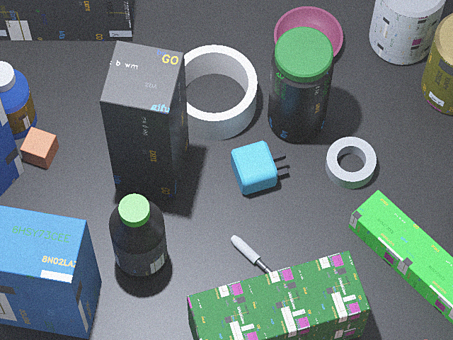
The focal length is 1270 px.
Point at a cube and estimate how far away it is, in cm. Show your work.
Location: (39, 147)
Edge pixels: (33, 164), (45, 132)
Apparent size = √((45 − 33)² + (164 − 132)²) = 34 px
Actual size ≈ 3.9 cm
Distance = focal length × actual size ÷ apparent size = 1270 × 3.9 ÷ 34 = 145.7 cm
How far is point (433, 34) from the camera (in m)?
1.41
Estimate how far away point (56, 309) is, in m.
1.24
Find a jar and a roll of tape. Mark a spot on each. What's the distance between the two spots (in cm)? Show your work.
Jar: at (300, 83), depth ≈ 128.7 cm
Roll of tape: at (354, 149), depth ≈ 139.1 cm
Difference across the image ≈ 9.2 cm
Depth difference = 139.1 − 128.7 = 10.4 cm
Total distance = √(difference across the image² + depth difference²) = √(9.2² + 10.4²) = 13.9 cm
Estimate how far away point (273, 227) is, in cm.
136.5
